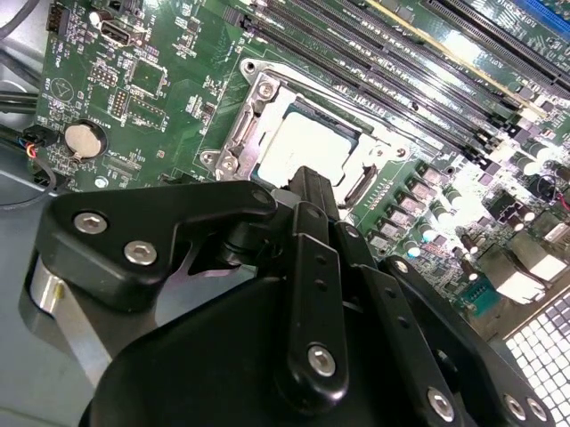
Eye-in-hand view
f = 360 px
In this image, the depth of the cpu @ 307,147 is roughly 19.0 cm.
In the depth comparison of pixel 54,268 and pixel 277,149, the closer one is pixel 54,268.
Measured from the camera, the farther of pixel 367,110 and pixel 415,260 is pixel 415,260.
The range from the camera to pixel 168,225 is 8.2 cm.
